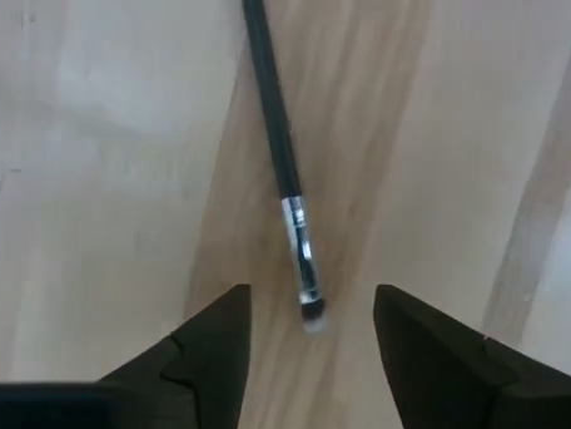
Tool tip moves 3 cm along its heading. Still short of the thin dark-handled brush at <277, 126> afterwards?
A. Yes
B. No
=> B
Is the gripper more to the left than the thin dark-handled brush at <277, 126> is?
A. Yes
B. No
=> B
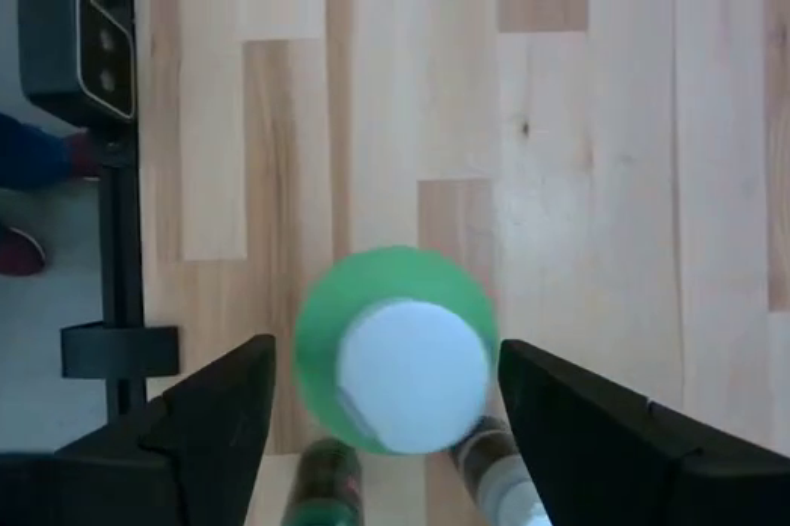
Tool tip moves 1.9 cm along its heading. Still short of the bottle at <321, 513> afterwards?
A. Yes
B. No
=> A
Is the gripper more to the left than the bottle at <321, 513> is?
A. Yes
B. No
=> B
